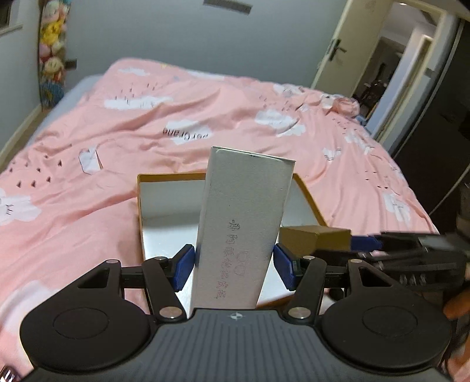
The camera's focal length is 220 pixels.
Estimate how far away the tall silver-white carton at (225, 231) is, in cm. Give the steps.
True span ≈ 4.7 cm
Edges: (198, 227), (275, 240)
Apparent span = sqrt((275 - 198)^2 + (240 - 227)^2) = 78 px
Distance = focal length * true span / apparent span = 220 * 4.7 / 78 = 13.3 cm
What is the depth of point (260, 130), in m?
0.690
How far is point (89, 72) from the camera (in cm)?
142.9
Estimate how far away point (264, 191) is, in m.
0.122
